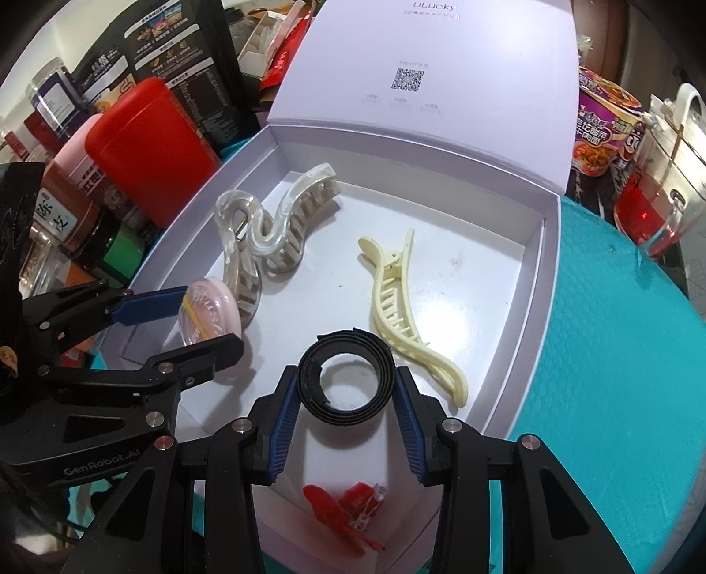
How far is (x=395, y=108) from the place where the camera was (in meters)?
0.14

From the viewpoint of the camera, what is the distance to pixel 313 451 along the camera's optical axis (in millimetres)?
137

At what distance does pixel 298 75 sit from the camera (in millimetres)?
164

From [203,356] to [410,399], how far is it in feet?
0.31

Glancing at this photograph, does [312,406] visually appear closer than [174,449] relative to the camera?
No

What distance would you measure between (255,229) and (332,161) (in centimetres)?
8.6

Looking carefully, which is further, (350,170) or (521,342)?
(350,170)

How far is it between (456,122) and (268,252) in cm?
14.2

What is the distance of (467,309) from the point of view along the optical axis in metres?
0.15

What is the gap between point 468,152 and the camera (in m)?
0.13

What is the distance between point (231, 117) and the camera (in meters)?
0.24

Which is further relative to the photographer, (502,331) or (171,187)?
(171,187)

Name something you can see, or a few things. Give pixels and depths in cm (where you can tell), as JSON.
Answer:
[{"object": "noodle cup", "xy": [605, 132]}, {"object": "red canister", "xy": [146, 146], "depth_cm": 16.0}, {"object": "coiled black strap roll", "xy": [347, 375], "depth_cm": 15.2}, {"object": "open pale lilac box", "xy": [535, 282], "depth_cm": 11.9}, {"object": "cream hair clip", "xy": [397, 309], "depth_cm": 14.9}, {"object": "small red clip", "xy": [348, 507], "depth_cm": 10.0}]

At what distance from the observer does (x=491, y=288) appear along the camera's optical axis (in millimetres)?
155

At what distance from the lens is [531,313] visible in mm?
109

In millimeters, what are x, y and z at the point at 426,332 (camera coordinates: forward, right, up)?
(153, 46, -18)

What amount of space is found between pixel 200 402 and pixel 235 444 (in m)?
0.12

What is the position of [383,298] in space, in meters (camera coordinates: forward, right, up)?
(0.150, 0.020, 0.001)
